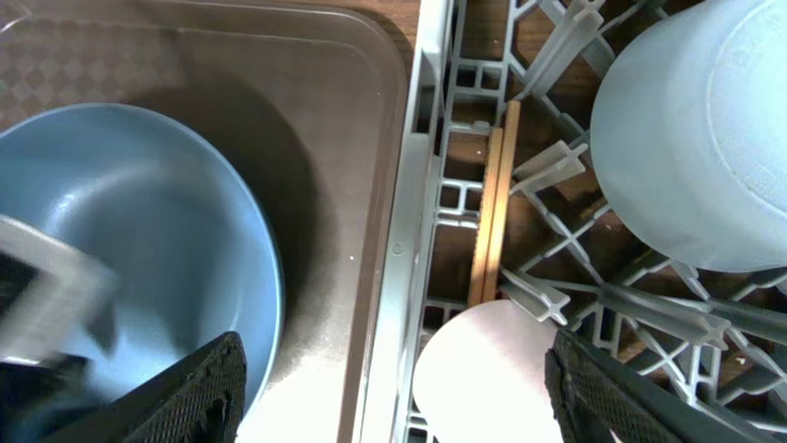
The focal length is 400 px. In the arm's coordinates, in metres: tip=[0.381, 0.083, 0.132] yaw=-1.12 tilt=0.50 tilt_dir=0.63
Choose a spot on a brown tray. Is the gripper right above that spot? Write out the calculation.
Brown tray: at (277, 75)
Going straight down, the gripper lands at: (402, 330)
Error right in the picture ≈ -0.084 m
Error up in the picture ≈ 0.133 m
Picture right, in the arm's axes = (cos(yaw), sin(yaw)) = (cos(-1.12), sin(-1.12)) = (0.436, -0.900)
Picture up, in the arm's axes = (-sin(yaw), cos(yaw)) = (0.900, 0.436)
Move = error right × picture right + error up × picture up = -0.084 × (0.436, -0.900) + 0.133 × (0.900, 0.436) = (0.083, 0.134) m
Goal = tip + move = (0.381, 0.083) + (0.083, 0.134) = (0.464, 0.217) m
Length of the move = √(0.083² + 0.134²) = 0.158 m
Lined up (within 0.02 m)? 0.158 ≥ 0.02, so no
